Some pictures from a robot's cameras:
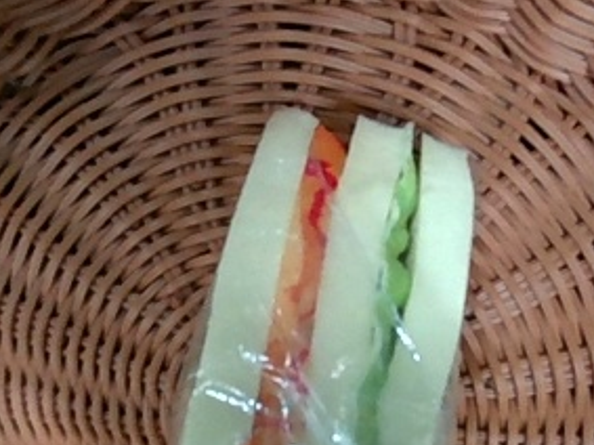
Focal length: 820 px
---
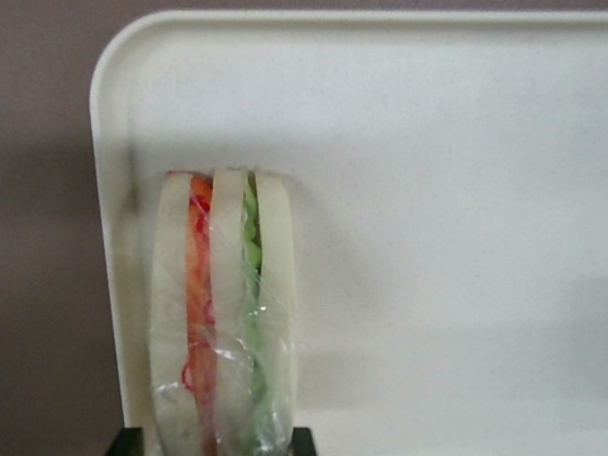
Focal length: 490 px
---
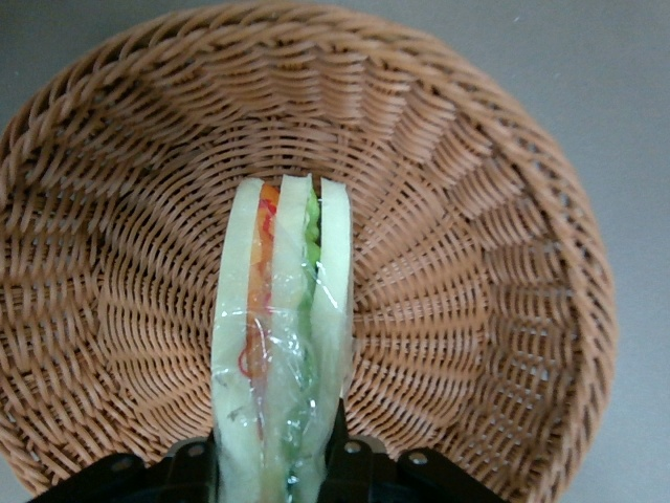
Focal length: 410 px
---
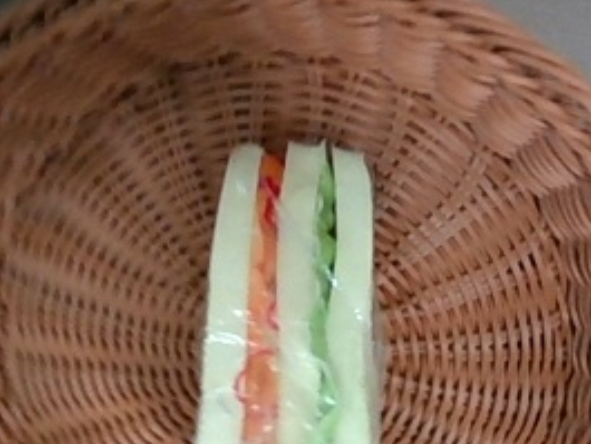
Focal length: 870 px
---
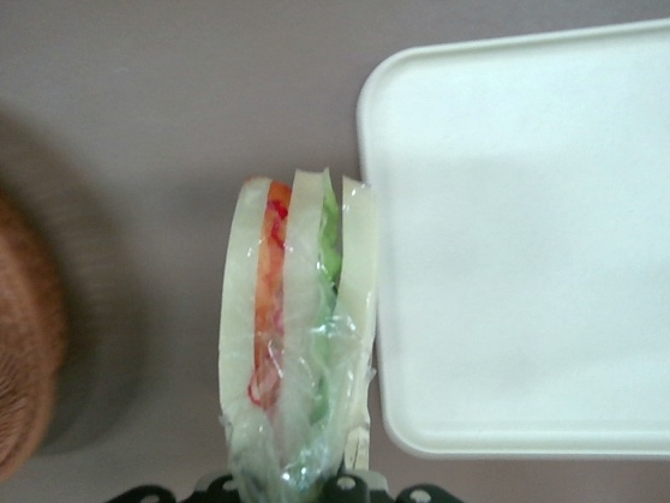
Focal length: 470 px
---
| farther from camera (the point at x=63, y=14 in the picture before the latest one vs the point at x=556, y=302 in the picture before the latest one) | The point at x=556, y=302 in the picture before the latest one. |
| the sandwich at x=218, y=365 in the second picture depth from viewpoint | 0.141 meters. |
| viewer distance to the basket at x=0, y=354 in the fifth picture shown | 0.334 meters. |
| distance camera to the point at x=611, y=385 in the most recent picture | 0.294 meters. |
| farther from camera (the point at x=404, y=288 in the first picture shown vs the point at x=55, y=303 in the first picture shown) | The point at x=55, y=303 in the first picture shown. |
